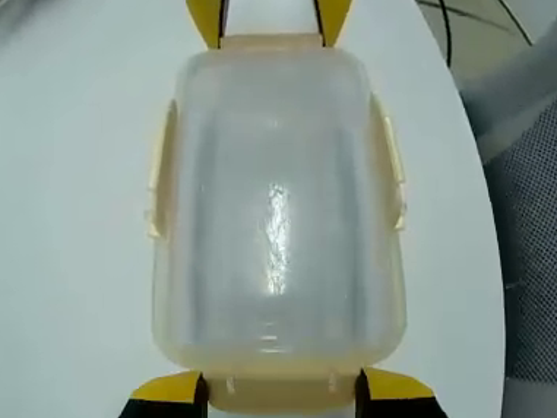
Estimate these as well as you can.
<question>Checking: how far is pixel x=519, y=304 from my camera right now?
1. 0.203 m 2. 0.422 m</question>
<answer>1</answer>
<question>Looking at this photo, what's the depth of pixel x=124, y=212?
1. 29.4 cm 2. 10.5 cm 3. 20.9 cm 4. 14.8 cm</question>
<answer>3</answer>
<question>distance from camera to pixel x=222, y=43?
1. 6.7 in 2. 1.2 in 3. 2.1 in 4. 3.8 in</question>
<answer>1</answer>
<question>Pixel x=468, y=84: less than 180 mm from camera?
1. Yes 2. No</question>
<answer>2</answer>
